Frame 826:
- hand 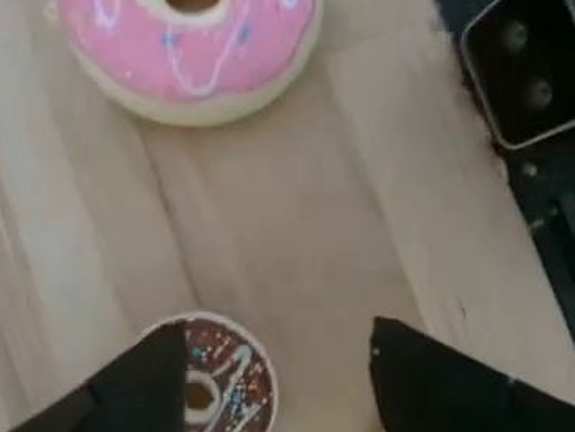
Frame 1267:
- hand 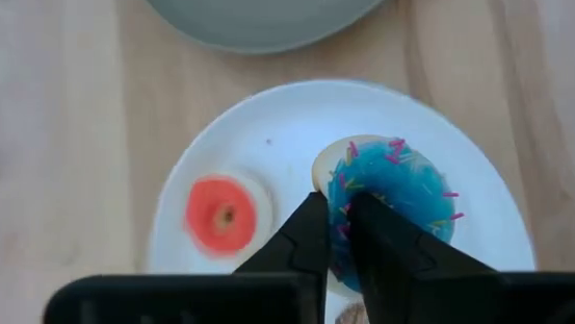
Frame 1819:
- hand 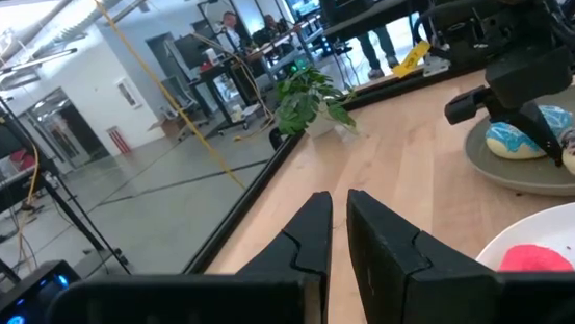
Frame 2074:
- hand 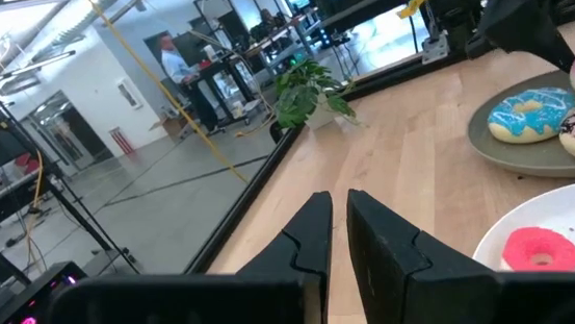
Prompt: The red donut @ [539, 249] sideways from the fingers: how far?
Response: Right by 0.150 m.

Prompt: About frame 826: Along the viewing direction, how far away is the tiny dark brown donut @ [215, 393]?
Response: 0.153 m.

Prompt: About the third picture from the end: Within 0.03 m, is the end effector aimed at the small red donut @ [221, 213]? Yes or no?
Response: No.

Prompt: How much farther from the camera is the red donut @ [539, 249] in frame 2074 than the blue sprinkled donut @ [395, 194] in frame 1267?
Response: 0.126 m.

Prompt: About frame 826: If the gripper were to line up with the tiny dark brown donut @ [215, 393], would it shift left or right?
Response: Left.

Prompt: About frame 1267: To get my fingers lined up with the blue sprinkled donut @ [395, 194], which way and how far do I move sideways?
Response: Right by 0.017 m.

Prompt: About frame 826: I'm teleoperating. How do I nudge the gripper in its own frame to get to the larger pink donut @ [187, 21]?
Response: Left by 0.022 m, up by 0.066 m, forward by 0.068 m.

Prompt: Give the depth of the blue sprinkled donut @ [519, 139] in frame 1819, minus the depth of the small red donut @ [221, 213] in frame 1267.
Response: 0.165 m.

